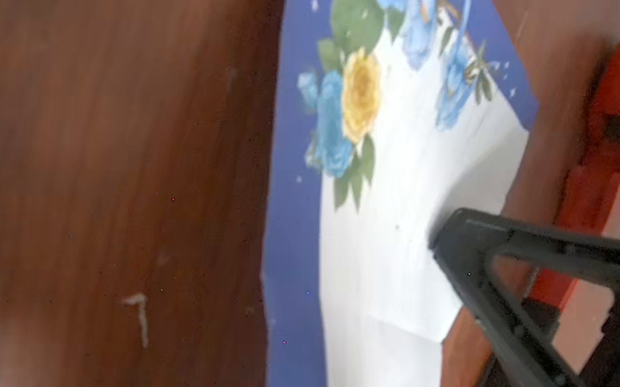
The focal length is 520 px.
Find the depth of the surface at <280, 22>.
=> 9.9 centimetres, roughly.
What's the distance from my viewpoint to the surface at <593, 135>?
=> It's about 24.3 centimetres away.
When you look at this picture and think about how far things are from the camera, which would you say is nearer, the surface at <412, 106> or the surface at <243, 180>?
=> The surface at <243, 180> sits closer.
